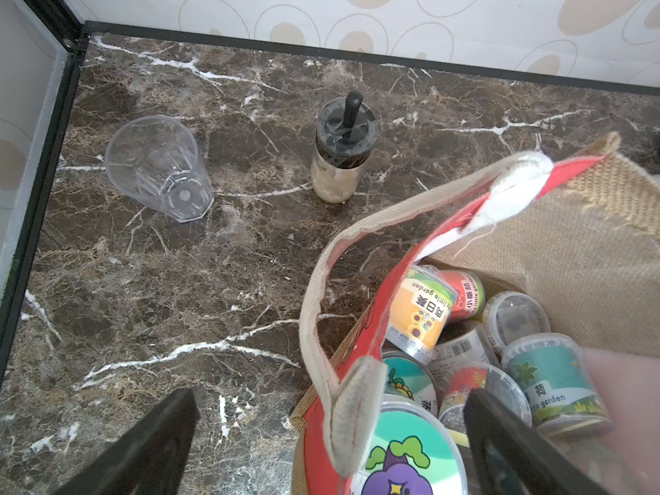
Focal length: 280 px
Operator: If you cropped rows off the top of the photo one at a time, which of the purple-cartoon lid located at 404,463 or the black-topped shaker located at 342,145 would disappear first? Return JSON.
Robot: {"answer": "the black-topped shaker"}
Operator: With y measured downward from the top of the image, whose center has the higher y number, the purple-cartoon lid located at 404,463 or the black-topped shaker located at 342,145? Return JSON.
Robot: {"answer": "the purple-cartoon lid"}
